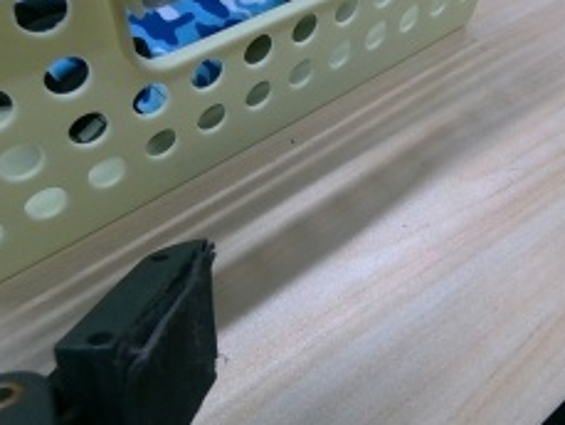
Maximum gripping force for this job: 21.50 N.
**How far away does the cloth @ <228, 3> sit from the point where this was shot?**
16.4 centimetres

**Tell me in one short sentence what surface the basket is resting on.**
It rests on a light wood-grain surface.

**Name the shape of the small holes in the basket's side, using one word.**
Round

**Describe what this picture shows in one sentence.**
A black gripper finger reaches over a light wood-grain surface beside a pale yellow plastic basket with holes in its side and some blue camouflage-patterned material inside.

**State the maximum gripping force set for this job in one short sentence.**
The maximum gripping force is 21.50 N.

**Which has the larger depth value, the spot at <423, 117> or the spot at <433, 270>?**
The spot at <423, 117>

